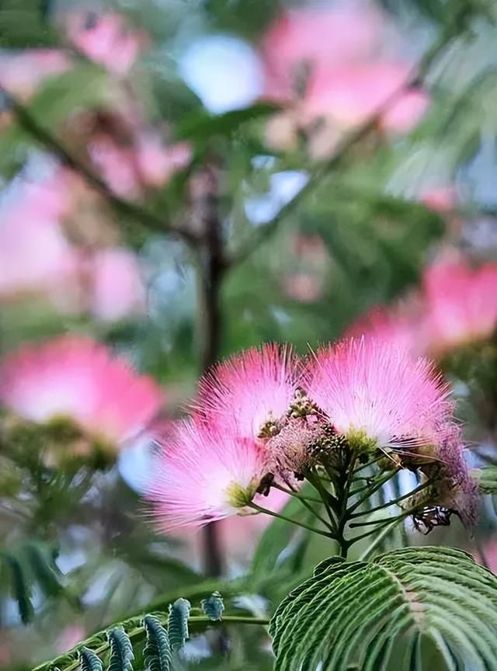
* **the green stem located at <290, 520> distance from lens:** 47.4 centimeters
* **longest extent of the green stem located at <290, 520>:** 3.0 centimeters
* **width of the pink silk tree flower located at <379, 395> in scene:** 4.7 centimeters
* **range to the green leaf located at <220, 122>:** 66.3 centimeters
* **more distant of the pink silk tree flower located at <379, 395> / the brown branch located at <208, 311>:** The brown branch
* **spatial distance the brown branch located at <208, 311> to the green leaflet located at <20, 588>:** 22.7 centimeters
